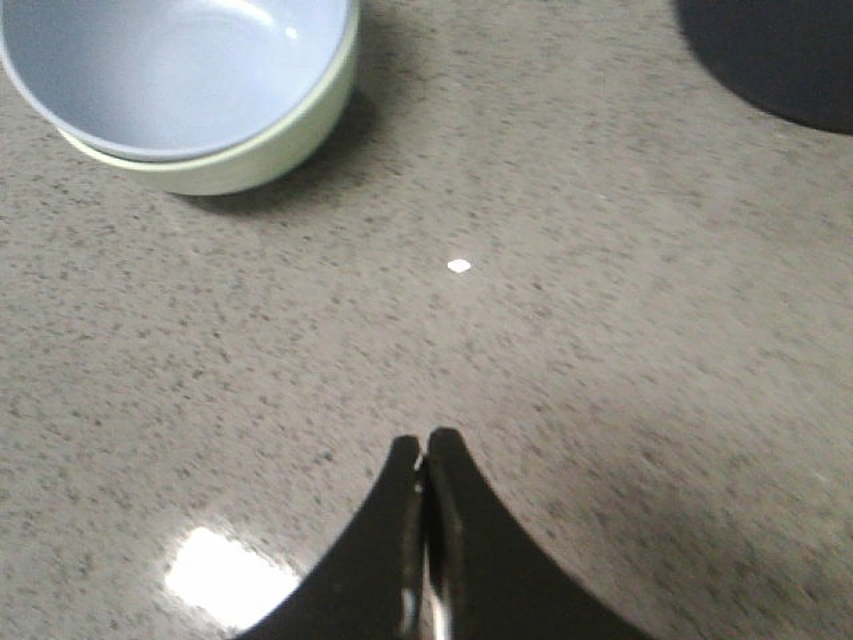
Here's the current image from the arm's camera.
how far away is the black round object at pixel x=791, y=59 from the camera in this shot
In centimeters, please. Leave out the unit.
25.3
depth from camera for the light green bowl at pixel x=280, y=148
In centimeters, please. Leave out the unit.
25.6
